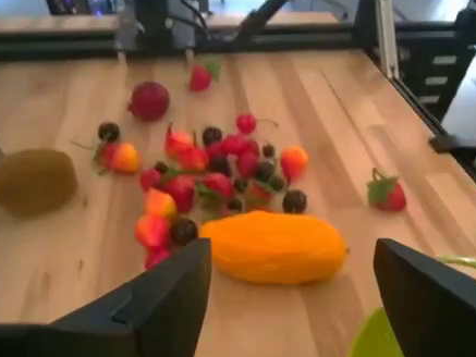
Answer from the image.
**Drawing a vertical line through the red strawberry seen at (387,194), how many of the red ball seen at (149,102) and the red strawberry seen at (387,194) lie strictly to its left in the picture: one or none? Answer in JSON.**
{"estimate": "one"}

**If you stood in front of the camera facing into its lens, which hand would be on the side of the red ball: left or right? Answer in JSON.**
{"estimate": "right"}

**Which half, top or bottom, does the red strawberry seen at (387,194) occupy after the frame is given a three-quarter turn anticlockwise? Answer in JSON.**
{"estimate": "bottom"}

**If the photo is cropped starting at the upper edge, would the red ball be removed before the red strawberry seen at (387,194)? Answer in JSON.**
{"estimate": "yes"}

